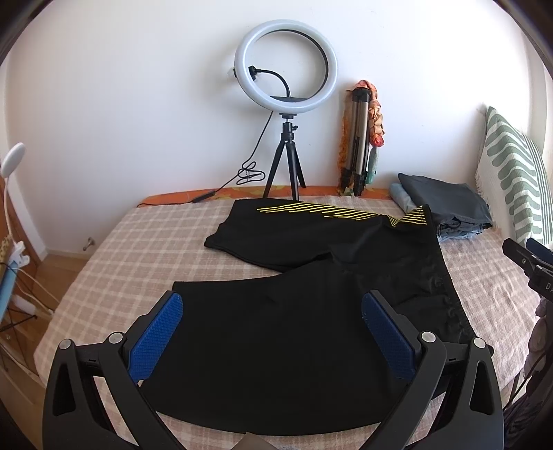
(1) What's the distance to the folded tripod from the camera position?
Solution: 48.0 cm.
(2) Is there a checked bedspread in this image? (Y/N)
Solution: Y.
